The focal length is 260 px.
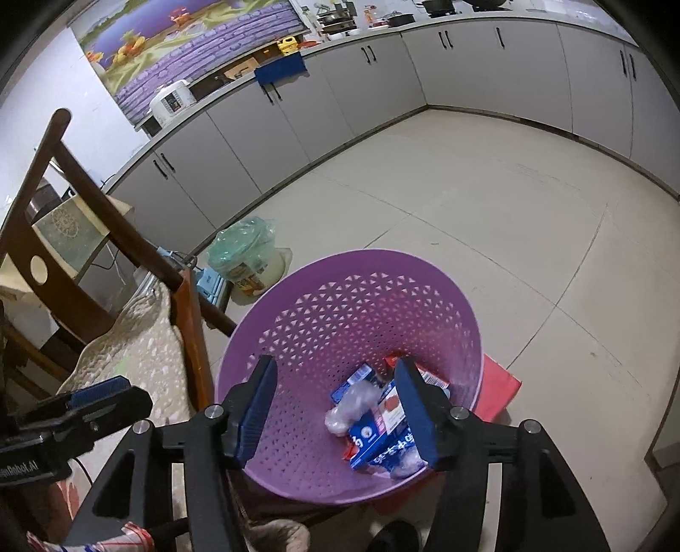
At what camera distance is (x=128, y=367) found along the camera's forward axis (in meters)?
0.281

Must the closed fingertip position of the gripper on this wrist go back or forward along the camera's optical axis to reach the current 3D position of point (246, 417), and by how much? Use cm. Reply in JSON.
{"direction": "back", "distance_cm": 5.0}

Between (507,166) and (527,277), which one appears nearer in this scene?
(527,277)

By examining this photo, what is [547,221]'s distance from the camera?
63.8 centimetres

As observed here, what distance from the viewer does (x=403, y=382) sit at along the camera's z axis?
10.4 cm

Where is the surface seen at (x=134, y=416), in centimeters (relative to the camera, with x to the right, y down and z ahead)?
(-11.3, 6.9, 10.3)

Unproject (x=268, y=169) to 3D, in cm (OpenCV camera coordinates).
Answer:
(-40.4, -76.0, 144.4)

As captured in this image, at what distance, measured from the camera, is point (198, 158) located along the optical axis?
1.190m

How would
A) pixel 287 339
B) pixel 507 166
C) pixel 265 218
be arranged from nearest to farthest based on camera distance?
pixel 287 339
pixel 507 166
pixel 265 218

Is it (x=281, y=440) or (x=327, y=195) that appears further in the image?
(x=327, y=195)

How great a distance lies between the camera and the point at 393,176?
113.8 centimetres

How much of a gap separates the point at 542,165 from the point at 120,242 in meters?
1.448

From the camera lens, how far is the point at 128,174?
3.291 ft

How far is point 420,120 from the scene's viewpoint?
152.8 cm

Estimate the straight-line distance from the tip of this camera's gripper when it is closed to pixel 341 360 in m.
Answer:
0.221

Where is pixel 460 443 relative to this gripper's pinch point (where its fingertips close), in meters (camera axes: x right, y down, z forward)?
(0.036, 0.008, -0.067)

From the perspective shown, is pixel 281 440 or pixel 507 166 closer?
pixel 281 440

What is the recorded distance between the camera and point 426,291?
0.226m

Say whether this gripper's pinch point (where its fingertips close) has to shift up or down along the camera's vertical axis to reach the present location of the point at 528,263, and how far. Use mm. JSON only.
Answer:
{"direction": "up", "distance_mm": 122}

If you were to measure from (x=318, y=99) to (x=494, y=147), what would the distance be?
1070 millimetres

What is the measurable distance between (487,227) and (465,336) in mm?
726

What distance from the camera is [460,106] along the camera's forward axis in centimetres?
138.8

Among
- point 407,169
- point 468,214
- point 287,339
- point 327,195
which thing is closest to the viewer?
point 287,339

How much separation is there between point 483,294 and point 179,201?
1.556 m

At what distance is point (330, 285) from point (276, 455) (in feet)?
0.580

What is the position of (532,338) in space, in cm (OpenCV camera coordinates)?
(46.8, 10.6, 48.2)

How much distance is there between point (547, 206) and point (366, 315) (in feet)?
2.891
